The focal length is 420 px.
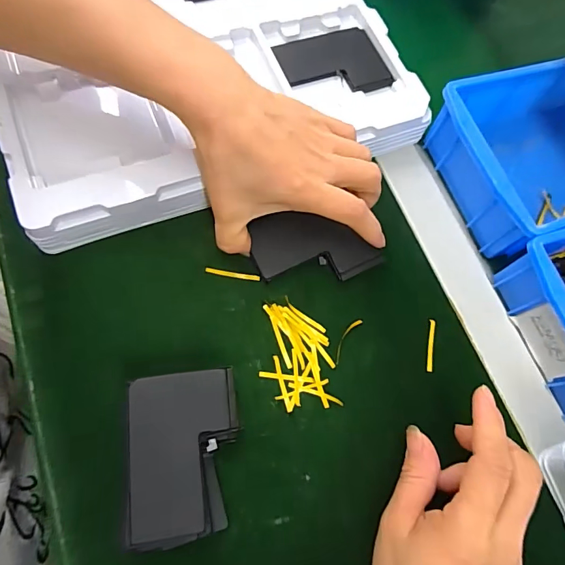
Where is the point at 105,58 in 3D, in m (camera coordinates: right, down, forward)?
(-0.101, -0.128, 0.239)

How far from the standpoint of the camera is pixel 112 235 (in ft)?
1.020

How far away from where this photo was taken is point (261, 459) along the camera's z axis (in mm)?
271

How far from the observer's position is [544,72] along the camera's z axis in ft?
1.127

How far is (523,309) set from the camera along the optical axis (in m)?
0.311

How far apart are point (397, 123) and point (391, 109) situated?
0.016 meters

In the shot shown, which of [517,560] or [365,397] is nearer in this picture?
[517,560]

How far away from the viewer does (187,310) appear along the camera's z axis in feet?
0.978

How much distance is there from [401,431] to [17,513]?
24.5 centimetres

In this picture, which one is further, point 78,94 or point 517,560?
point 78,94

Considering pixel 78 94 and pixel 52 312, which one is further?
pixel 78 94

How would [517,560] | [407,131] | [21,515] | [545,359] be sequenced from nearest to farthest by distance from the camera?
[517,560] < [21,515] < [545,359] < [407,131]

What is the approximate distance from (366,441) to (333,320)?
8.5 cm

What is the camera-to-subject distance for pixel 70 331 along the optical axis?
0.931 ft

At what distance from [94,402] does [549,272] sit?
0.309 m

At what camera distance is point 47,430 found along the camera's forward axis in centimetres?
26.3

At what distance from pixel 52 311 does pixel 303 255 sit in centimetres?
17.9

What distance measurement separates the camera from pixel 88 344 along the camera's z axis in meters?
0.283

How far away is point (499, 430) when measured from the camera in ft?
0.736

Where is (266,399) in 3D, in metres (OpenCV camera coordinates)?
(-0.011, 0.079, 0.284)

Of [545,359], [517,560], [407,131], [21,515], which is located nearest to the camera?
[517,560]

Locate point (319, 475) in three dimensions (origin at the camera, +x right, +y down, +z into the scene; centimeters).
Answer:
(2.4, 12.4, 27.0)

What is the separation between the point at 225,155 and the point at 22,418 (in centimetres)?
24.3
